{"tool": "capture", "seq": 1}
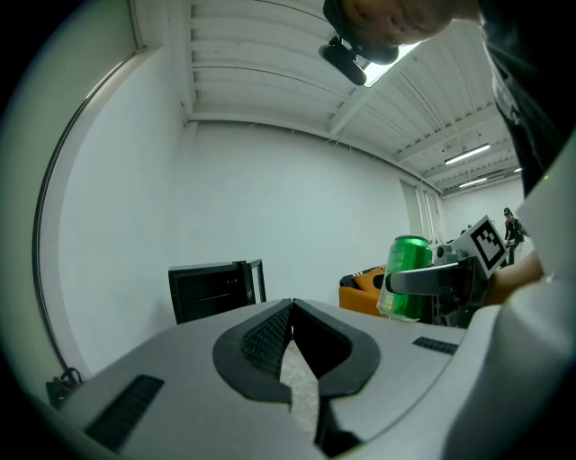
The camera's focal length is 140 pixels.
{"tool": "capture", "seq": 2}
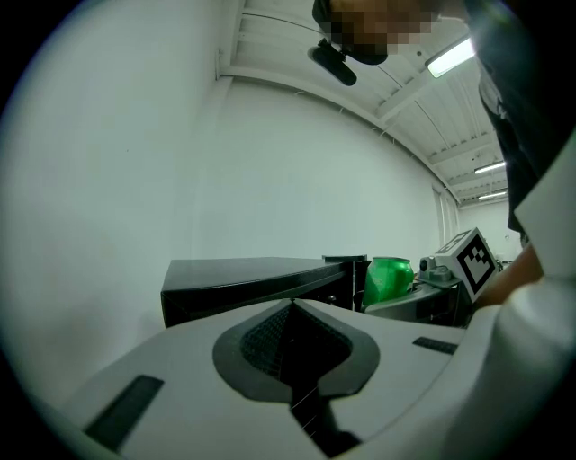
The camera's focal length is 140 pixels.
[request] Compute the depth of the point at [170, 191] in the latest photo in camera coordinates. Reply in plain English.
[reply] The distance between the lens and the point at [170, 191] in the latest photo is 0.65 m.
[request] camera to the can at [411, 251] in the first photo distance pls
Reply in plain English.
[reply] In camera coordinates, the can at [411, 251] in the first photo has a depth of 0.15 m.
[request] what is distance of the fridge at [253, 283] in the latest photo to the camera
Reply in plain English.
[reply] The distance between the lens and the fridge at [253, 283] in the latest photo is 0.16 m.
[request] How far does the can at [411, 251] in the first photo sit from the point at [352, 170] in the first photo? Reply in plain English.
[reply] The can at [411, 251] in the first photo lies at a distance from the point at [352, 170] in the first photo of about 2.25 m.
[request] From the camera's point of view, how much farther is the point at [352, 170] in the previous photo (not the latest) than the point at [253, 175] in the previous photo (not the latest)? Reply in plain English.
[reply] The point at [352, 170] in the previous photo (not the latest) is more remote from the camera than the point at [253, 175] in the previous photo (not the latest) by 0.51 m.
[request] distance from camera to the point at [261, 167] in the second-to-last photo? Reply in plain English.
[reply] The point at [261, 167] in the second-to-last photo is at a depth of 1.50 m.
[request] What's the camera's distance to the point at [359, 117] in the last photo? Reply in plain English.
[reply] Relative to the camera, the point at [359, 117] in the last photo sits at a depth of 1.41 m.
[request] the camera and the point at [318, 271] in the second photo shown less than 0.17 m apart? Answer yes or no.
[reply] No.
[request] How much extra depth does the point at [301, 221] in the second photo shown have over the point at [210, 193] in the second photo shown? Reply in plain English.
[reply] The depth of the point at [301, 221] in the second photo shown exceeds that of the point at [210, 193] in the second photo shown by 0.19 m.
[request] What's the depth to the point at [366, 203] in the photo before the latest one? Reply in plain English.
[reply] Measured from the camera, the point at [366, 203] in the photo before the latest one is 1.98 m away.
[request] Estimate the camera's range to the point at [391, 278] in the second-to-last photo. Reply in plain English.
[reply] The camera sees the point at [391, 278] in the second-to-last photo at a depth of 0.14 m.
